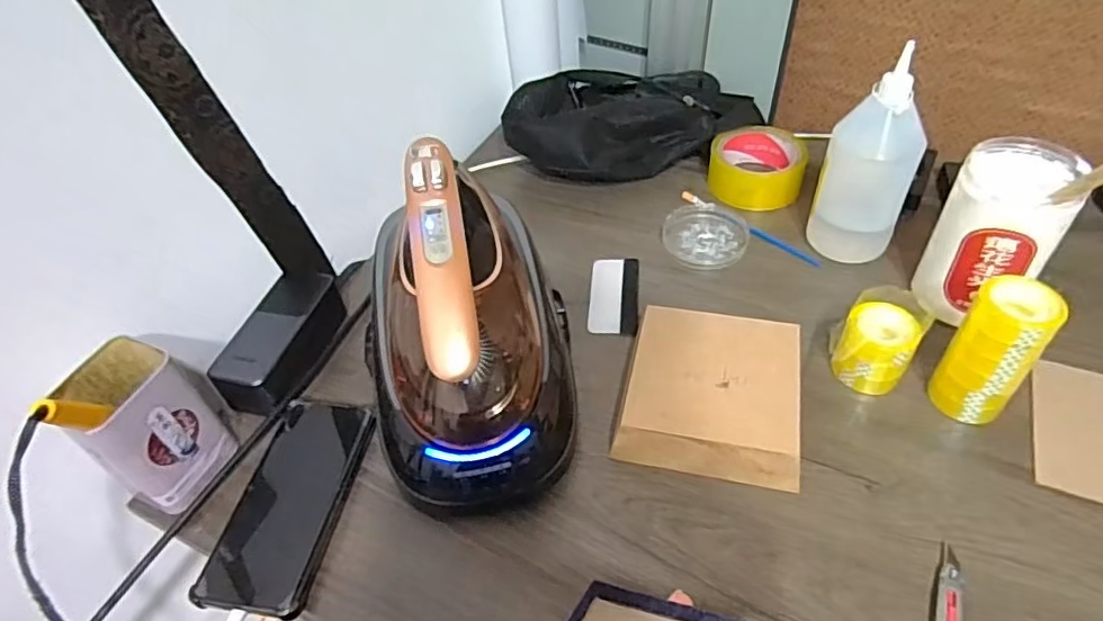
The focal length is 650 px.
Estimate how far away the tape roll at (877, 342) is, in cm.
51.7
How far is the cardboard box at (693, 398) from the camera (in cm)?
51.1
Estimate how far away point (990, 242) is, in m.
0.494
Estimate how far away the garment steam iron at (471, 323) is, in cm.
48.6
